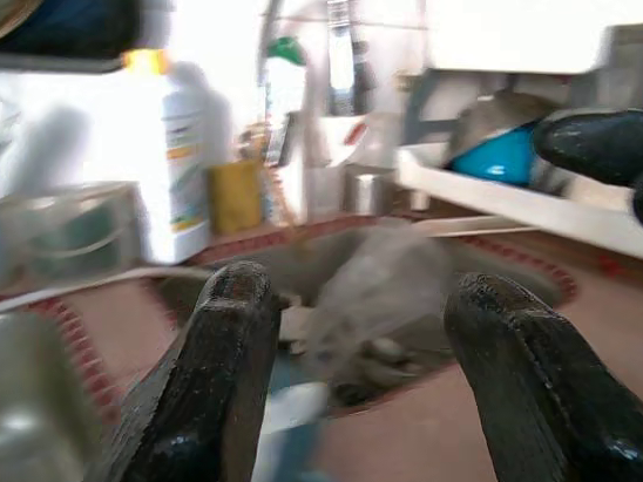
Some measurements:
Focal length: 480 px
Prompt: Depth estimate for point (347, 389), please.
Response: 22.8 inches.

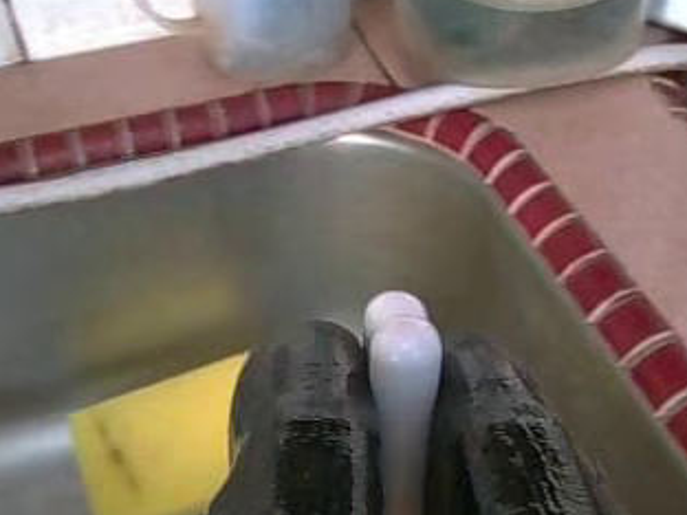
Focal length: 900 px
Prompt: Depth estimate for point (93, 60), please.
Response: 15.7 inches.

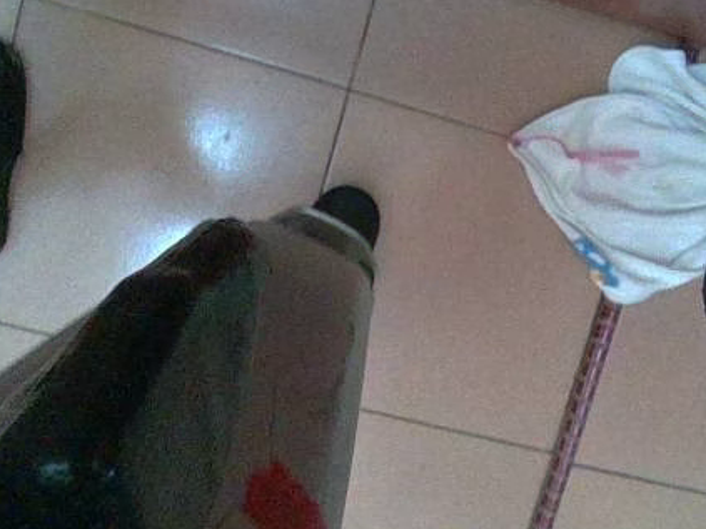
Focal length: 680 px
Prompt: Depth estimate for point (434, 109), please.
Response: 23.9 inches.

